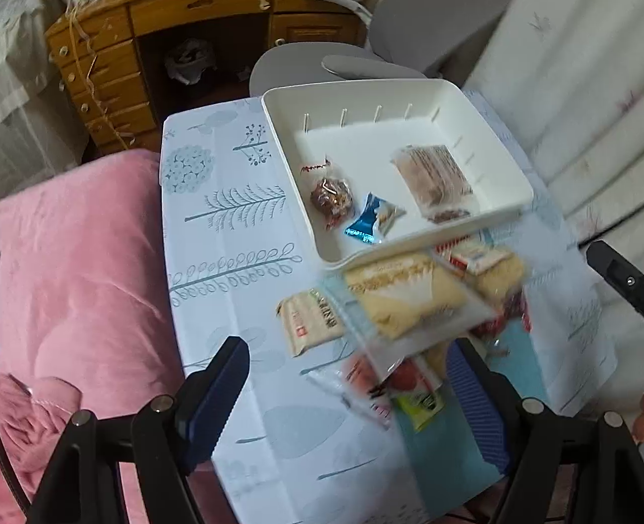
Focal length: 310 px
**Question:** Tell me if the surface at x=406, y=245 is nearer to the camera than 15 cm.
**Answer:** no

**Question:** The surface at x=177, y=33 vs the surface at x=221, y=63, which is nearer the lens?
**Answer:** the surface at x=177, y=33

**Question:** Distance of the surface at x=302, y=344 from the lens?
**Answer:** around 32 cm

